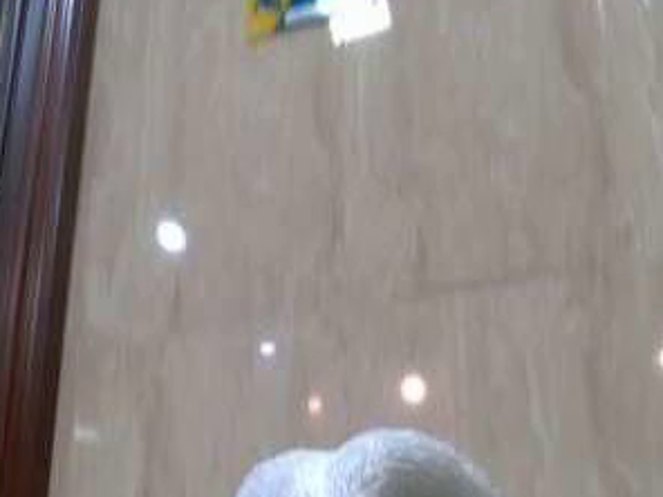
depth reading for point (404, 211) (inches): 29
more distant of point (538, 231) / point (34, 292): point (34, 292)
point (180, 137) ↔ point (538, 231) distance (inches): 17
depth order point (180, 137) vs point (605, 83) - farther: point (180, 137)
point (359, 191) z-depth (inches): 30
